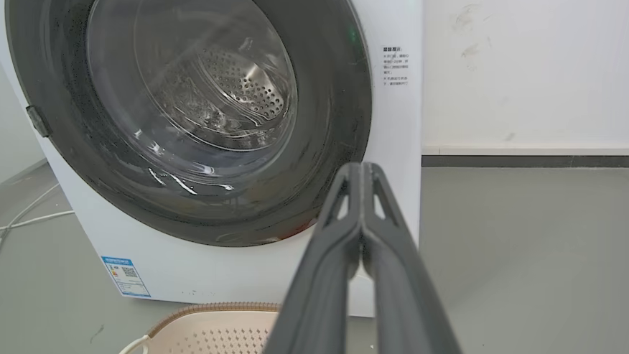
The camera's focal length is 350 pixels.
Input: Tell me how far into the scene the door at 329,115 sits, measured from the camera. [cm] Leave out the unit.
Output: 42.4
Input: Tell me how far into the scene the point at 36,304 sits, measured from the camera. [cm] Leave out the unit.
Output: 87.3
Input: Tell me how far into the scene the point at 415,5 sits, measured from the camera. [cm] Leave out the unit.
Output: 36.7
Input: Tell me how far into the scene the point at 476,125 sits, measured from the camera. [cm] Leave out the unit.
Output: 101.2
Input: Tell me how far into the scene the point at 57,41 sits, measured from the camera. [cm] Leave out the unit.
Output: 48.5
